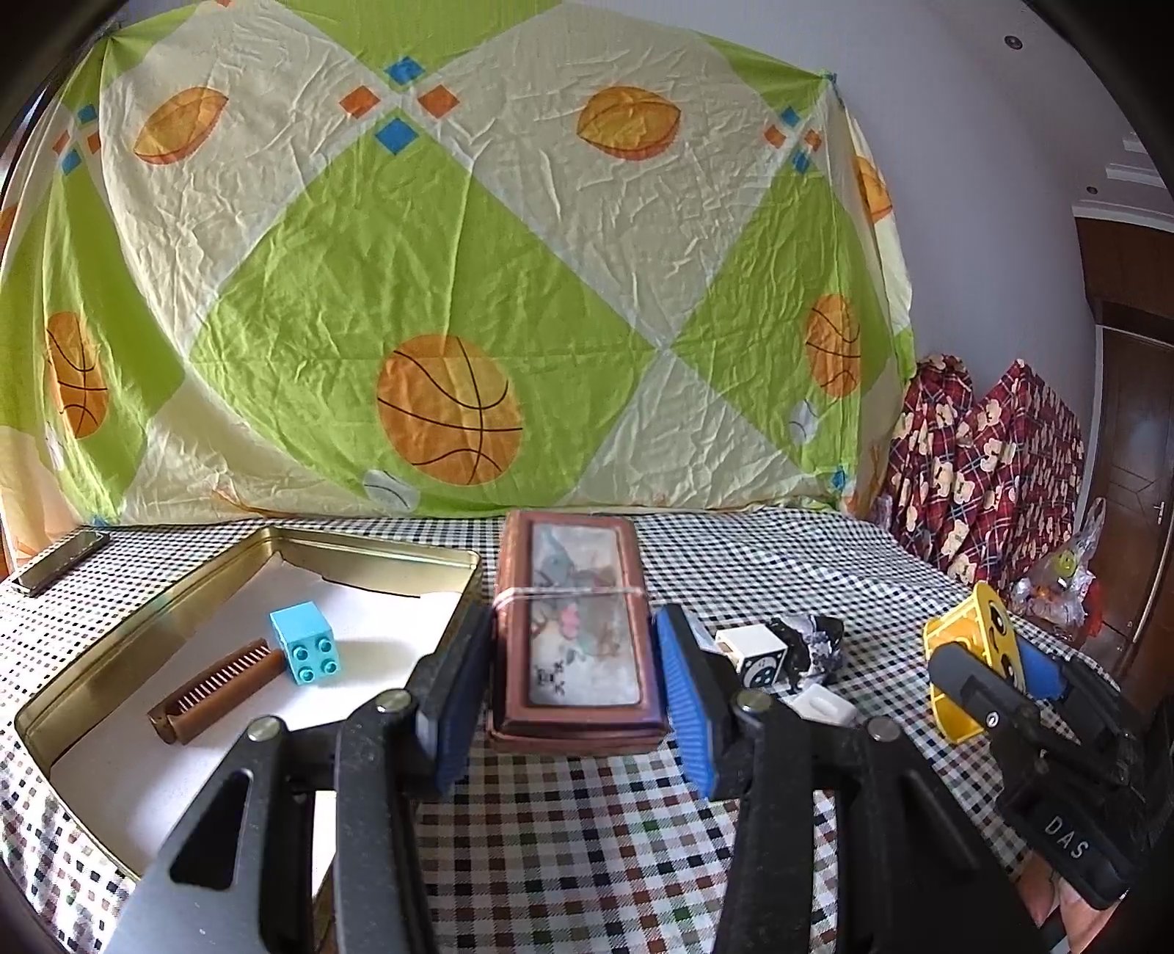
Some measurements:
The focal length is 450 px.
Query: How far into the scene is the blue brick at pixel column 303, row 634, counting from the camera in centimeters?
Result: 21.5 centimetres.
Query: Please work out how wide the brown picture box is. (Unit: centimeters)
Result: 3.8 centimetres.
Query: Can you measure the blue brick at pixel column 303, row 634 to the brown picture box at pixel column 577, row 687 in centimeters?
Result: 19.6 centimetres.
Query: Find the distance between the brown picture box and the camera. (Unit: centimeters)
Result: 9.9 centimetres.
